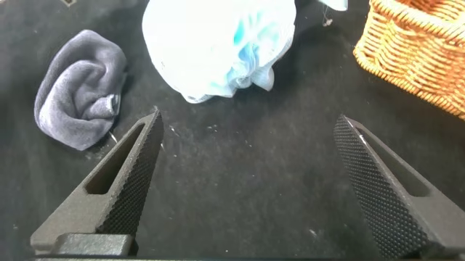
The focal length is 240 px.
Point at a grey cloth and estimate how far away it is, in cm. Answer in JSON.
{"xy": [76, 106], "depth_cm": 25.6}
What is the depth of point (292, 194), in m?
0.19
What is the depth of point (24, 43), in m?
0.41
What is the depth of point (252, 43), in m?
0.18
